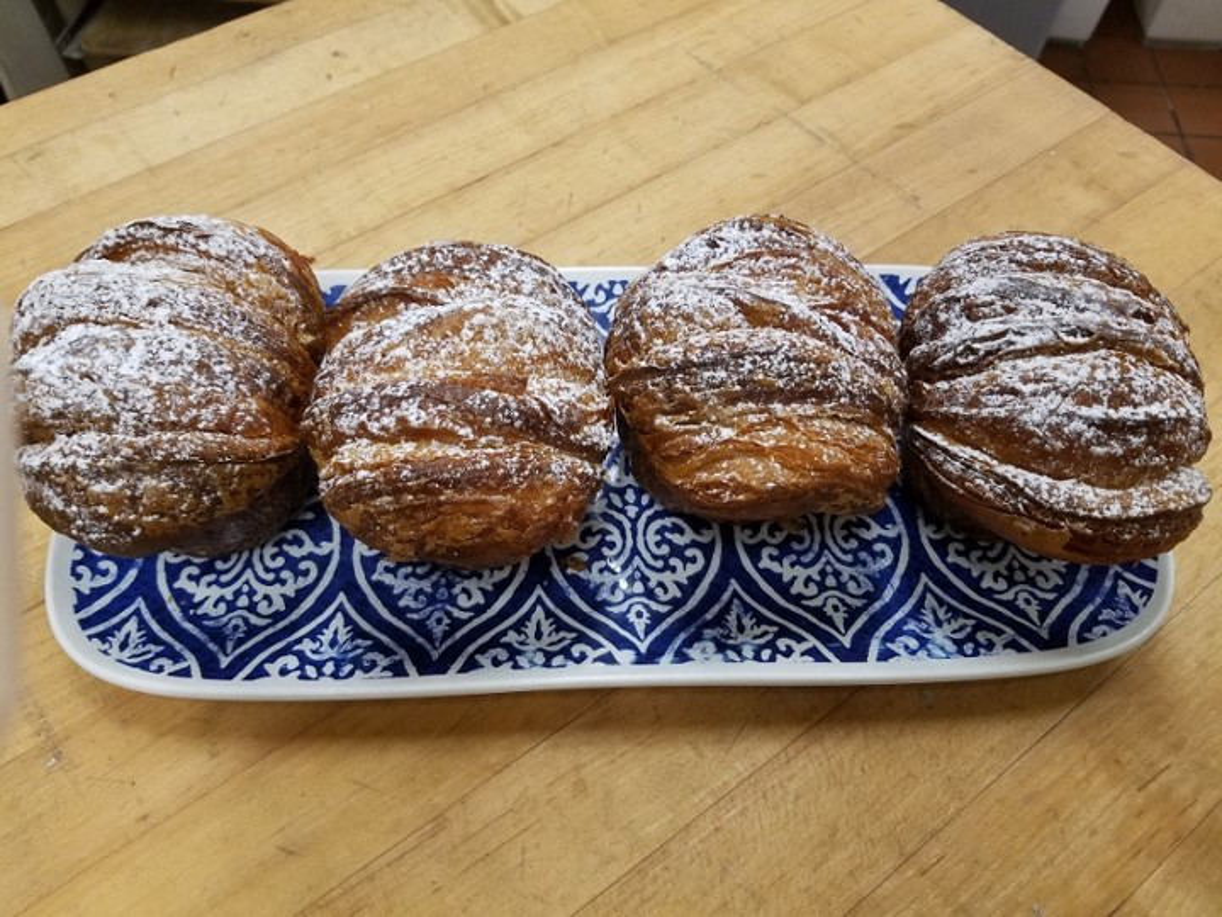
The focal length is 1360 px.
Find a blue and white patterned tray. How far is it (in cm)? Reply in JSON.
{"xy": [598, 598], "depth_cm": 44.6}
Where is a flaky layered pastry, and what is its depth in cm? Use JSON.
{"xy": [168, 386], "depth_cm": 40.8}
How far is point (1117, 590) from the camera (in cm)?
45.4
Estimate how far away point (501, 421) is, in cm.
40.9
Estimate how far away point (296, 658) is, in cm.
43.1
